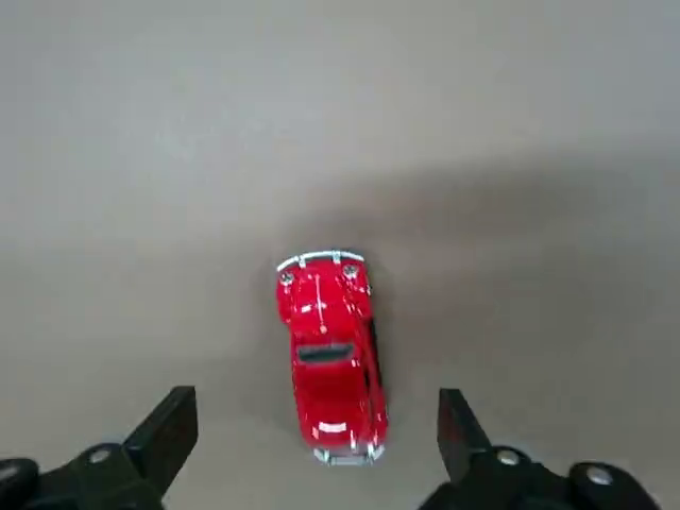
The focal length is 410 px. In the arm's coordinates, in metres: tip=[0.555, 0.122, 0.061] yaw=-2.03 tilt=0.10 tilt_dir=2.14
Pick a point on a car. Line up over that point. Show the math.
Car: pixel (326, 357)
Going straight down, the gripper lands at: (328, 359)
Error right in the picture ≈ 0.000 m
Error up in the picture ≈ 0.001 m
Picture right, in the arm's axes = (cos(yaw), sin(yaw)) = (cos(-2.03), sin(-2.03)) = (-0.443, -0.896)
Picture up, in the arm's axes = (-sin(yaw), cos(yaw)) = (0.896, -0.443)
Move = error right * picture right + error up * picture up = 0.000 * (-0.443, -0.896) + 0.001 * (0.896, -0.443) = (0.001, 0.000) m
Goal = tip + move = (0.555, 0.122) + (0.001, 0.000) = (0.556, 0.122) m
Distance to move = sqrt(0.001^2 + 0.000^2) = 0.001 m
Lined up before the move (within 0.02 m)? 0.001 < 0.02, so yes
